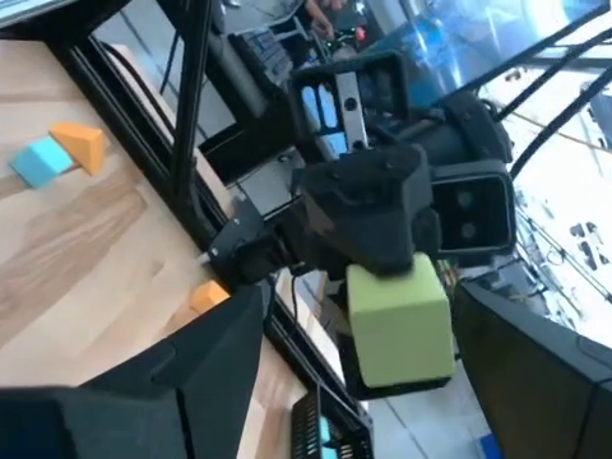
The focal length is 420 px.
Prompt: What is the direct line distance between the green block at pixel (x=397, y=305) and the light blue block at pixel (x=42, y=160)?
(A) 0.767 m
(B) 0.353 m
Response: B

Prompt: Could you tell me whether the light blue block at pixel (x=42, y=160) would fit into a gap 0.02 m wide?
(A) Yes
(B) No
Response: B

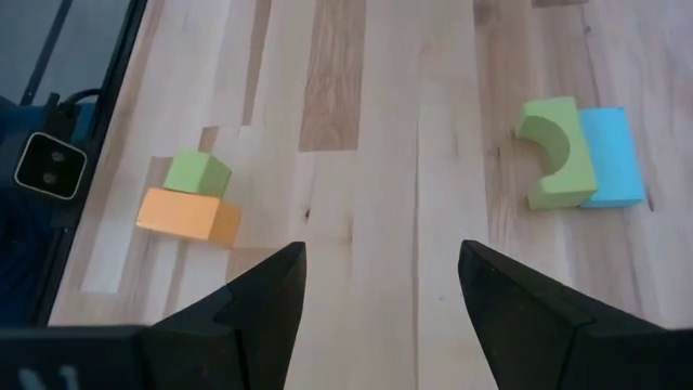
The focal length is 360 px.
Prompt: What is the direct line distance between the orange bar at pixel (x=188, y=216) and the light blue block at pixel (x=619, y=193)?
(A) 0.136 m
(B) 0.266 m
Response: B

Prompt: Could you tell me whether the orange bar at pixel (x=188, y=216) would fit into a gap 0.052 m wide?
(A) Yes
(B) No
Response: A

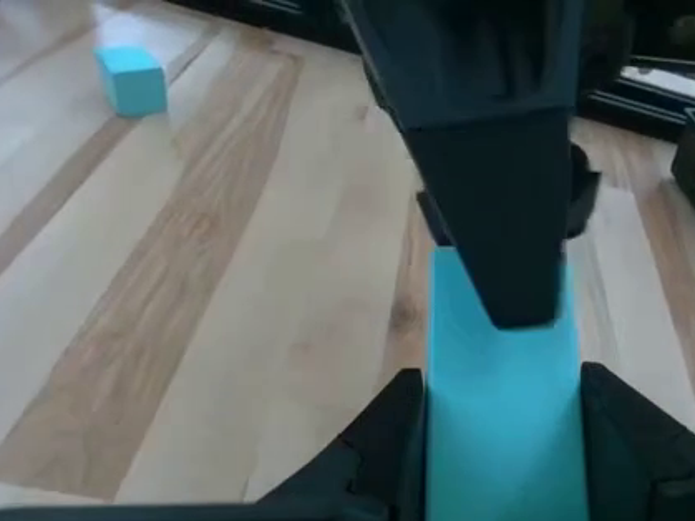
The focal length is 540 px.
Prompt: Could you tell me whether the light blue bar block at pixel (x=131, y=72) would fit into a gap 0.051 m wide?
(A) No
(B) Yes
Response: B

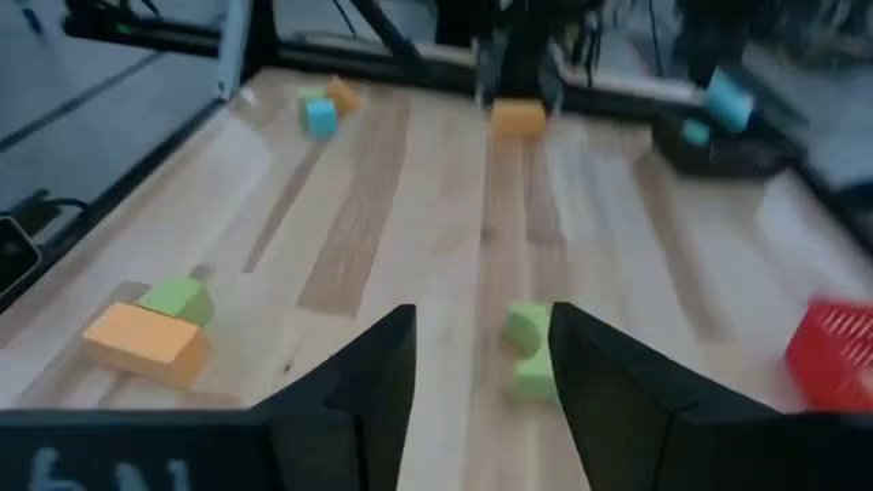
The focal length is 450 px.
Prompt: Could you tell me whether the orange block at pixel (x=146, y=343) would fit into a gap 0.02 m wide?
(A) No
(B) Yes
Response: A

